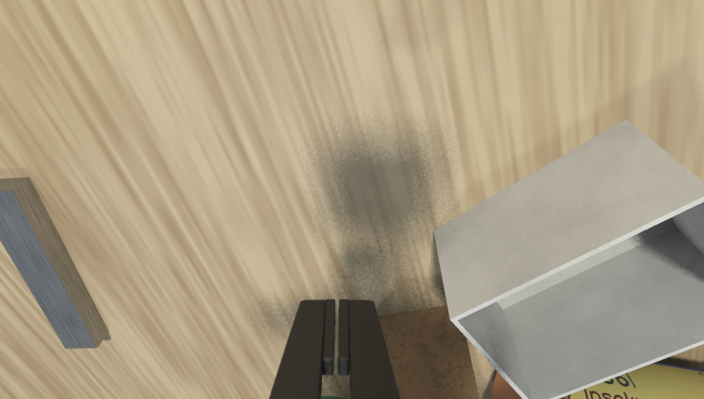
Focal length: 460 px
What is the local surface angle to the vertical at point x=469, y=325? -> 0°.
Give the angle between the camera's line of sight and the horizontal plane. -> 58°.
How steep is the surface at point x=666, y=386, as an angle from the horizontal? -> 86°.
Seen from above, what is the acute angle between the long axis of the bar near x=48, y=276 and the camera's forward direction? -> 9°.
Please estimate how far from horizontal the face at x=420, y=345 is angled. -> 90°.
